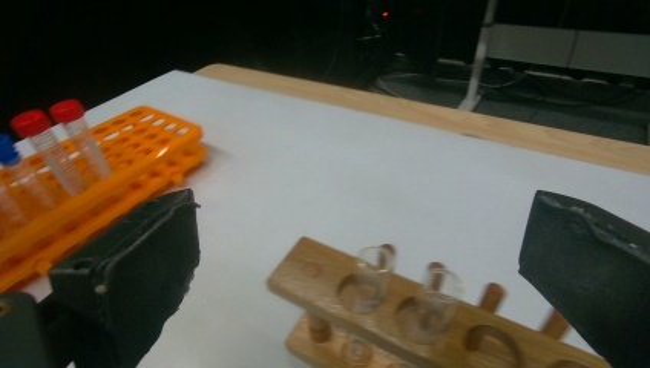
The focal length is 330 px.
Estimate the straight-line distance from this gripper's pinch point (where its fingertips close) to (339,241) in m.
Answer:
0.19

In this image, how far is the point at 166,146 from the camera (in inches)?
13.58

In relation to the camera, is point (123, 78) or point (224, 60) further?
point (224, 60)

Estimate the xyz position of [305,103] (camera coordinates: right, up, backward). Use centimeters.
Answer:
(-2.8, 11.9, -49.8)

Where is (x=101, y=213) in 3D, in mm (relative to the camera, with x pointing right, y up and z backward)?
(-210, -29, -312)

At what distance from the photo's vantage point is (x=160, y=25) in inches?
49.11

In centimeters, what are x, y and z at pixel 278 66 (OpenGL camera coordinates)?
(-23.0, 58.4, -166.3)

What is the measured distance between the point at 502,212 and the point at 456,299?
0.21 m

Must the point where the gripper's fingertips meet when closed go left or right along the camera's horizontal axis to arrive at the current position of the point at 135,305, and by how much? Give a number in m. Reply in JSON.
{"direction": "left", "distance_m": 0.045}

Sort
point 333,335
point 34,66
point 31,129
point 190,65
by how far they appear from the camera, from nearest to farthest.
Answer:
point 333,335 → point 31,129 → point 34,66 → point 190,65

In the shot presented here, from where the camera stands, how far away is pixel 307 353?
20.9 centimetres

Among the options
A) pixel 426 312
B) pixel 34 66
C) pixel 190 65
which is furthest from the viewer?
pixel 190 65

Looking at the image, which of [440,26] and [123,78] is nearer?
[123,78]

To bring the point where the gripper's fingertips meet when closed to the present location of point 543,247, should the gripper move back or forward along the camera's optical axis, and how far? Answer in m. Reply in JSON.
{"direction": "back", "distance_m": 0.035}

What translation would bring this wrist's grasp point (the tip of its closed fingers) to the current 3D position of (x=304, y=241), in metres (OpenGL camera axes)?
(-0.020, -0.026, -0.075)

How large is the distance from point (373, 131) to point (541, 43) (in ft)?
4.67

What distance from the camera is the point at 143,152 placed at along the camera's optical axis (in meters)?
0.34

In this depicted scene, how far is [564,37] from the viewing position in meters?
1.36

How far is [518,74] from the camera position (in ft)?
6.19

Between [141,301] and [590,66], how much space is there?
6.003 feet

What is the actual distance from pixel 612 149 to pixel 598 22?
155.5cm

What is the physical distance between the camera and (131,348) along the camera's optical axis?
0.06 m

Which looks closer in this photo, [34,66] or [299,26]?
[34,66]

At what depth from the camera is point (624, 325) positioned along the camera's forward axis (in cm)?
6.2

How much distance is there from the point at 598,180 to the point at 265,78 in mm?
521

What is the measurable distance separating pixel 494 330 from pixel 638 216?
0.26 meters

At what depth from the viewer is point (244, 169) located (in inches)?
15.20
